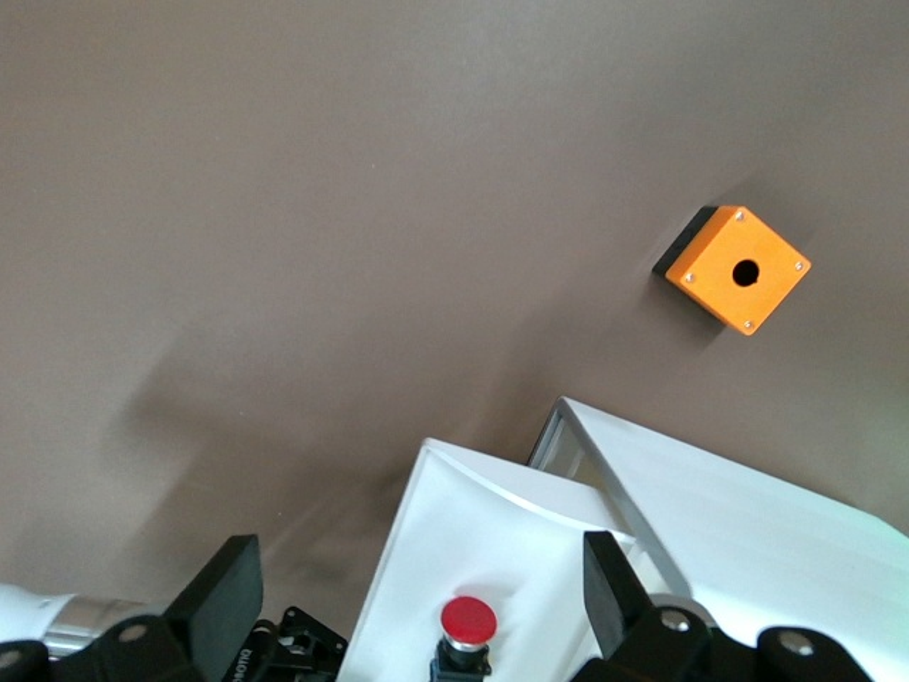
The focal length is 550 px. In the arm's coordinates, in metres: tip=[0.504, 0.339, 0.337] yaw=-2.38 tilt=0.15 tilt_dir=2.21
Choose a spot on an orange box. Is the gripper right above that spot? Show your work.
Orange box: at (727, 259)
Where the gripper would land: (448, 312)
Error right in the image ≈ 0.217 m
Error up in the image ≈ 0.053 m
Image right, in the arm's axes = (cos(yaw), sin(yaw)) = (cos(-2.38), sin(-2.38)) = (-0.724, -0.690)
Image up, in the arm's axes = (-sin(yaw), cos(yaw)) = (0.690, -0.724)
Move = error right · image right + error up · image up = 0.217 · (-0.724, -0.690) + 0.053 · (0.690, -0.724) = (-0.121, -0.188) m
Goal = tip + move = (0.504, 0.339) + (-0.121, -0.188) = (0.383, 0.151) m
Distance to move = √((-0.121)² + (-0.188)²) = 0.224 m
Lined up (within 0.02 m)? 0.224 ≥ 0.02, so no
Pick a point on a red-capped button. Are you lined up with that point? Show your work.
Red-capped button: at (469, 621)
Where the gripper would land: (448, 312)
Error right in the image ≈ 0.016 m
Error up in the image ≈ -0.164 m
Image right, in the arm's axes = (cos(yaw), sin(yaw)) = (cos(-2.38), sin(-2.38)) = (-0.724, -0.690)
Image up, in the arm's axes = (-sin(yaw), cos(yaw)) = (0.690, -0.724)
Move = error right · image right + error up · image up = 0.016 · (-0.724, -0.690) + (-0.164) · (0.690, -0.724) = (-0.125, 0.108) m
Goal = tip + move = (0.504, 0.339) + (-0.125, 0.108) = (0.379, 0.447) m
Distance to move = √((-0.125)² + 0.108²) = 0.165 m
Lined up (within 0.02 m)? 0.165 ≥ 0.02, so no
